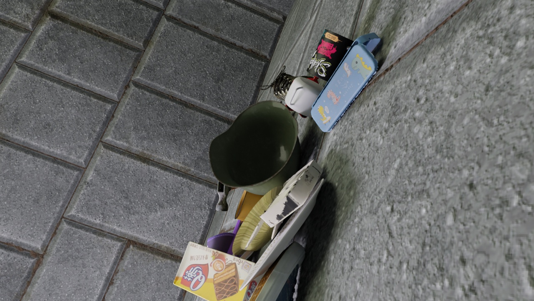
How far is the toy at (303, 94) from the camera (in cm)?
102.4
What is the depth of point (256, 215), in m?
0.836
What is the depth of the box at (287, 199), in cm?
73.6
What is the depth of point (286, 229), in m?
0.673
